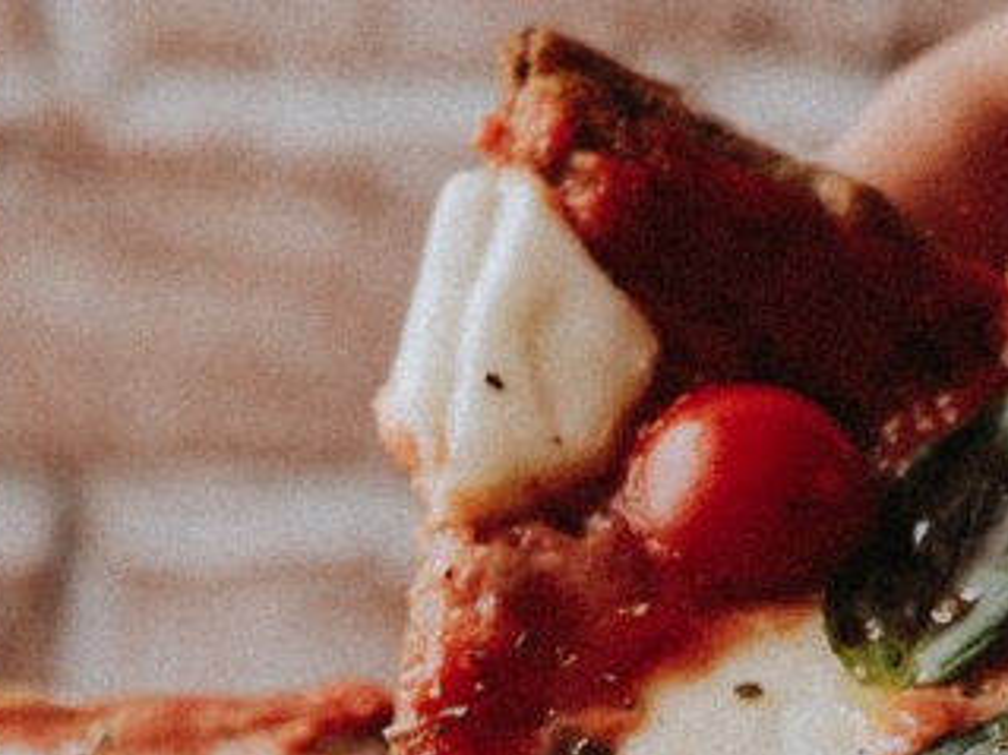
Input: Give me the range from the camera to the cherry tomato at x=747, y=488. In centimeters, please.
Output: 39.4
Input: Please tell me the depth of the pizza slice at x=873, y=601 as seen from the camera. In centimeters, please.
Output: 39.2
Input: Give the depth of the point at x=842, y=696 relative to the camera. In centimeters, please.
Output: 38.4
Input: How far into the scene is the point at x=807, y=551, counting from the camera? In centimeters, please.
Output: 39.5
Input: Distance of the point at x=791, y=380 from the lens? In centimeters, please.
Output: 41.5
